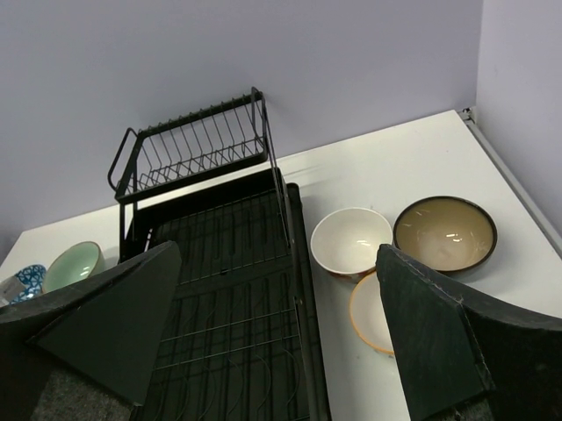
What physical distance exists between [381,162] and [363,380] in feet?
1.280

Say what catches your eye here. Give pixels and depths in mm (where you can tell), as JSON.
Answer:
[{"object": "upright wire basket", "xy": [194, 145]}, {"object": "tan dark-rimmed bowl", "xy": [445, 231], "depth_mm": 478}, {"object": "white bowl", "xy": [351, 241], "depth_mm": 529}, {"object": "orange-rimmed bowl", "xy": [373, 310], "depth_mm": 445}]

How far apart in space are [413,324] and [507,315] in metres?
0.035

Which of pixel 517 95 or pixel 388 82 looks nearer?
pixel 517 95

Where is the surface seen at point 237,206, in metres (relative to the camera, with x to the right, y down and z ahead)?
(-0.094, -0.004, 0.646)

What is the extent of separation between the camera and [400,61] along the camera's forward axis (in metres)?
0.620

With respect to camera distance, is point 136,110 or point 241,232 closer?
point 241,232

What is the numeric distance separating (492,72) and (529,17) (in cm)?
13.9

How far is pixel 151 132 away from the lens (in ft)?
2.270

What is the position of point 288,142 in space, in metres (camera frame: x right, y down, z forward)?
(0.002, -0.140, 0.734)

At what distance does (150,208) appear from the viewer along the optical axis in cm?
62.9

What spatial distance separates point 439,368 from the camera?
8.7 centimetres

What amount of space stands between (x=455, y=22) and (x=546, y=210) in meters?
0.340

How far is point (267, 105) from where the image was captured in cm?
67.4

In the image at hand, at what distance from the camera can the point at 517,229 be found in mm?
484

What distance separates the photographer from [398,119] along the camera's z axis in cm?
70.5

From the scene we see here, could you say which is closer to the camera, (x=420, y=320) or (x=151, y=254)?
(x=420, y=320)

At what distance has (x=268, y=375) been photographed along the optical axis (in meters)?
0.430
